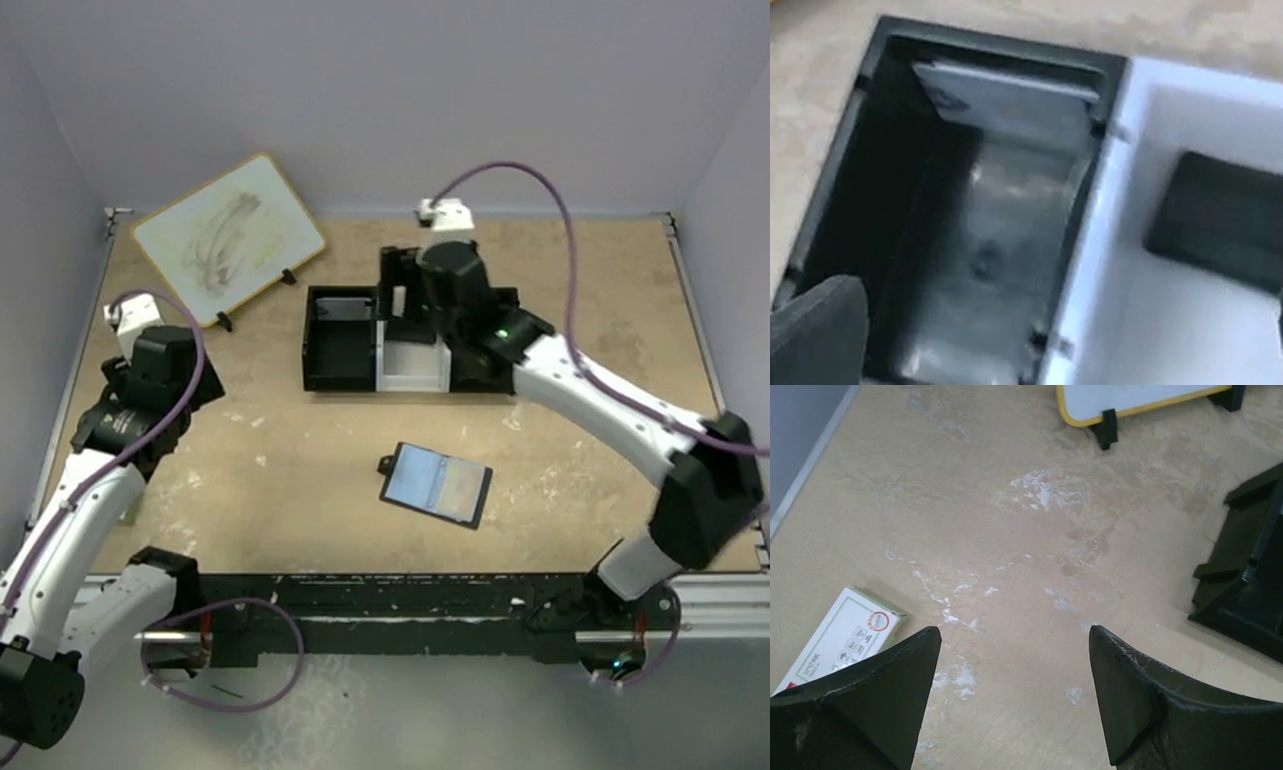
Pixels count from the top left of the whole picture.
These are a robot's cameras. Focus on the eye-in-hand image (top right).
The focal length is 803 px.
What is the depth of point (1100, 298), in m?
0.318
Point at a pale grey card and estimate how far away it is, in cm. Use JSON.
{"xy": [1002, 94], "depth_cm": 37.5}
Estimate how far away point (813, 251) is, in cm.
33.7
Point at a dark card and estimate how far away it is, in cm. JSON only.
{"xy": [1251, 218], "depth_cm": 37.2}
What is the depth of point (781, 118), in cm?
44.4
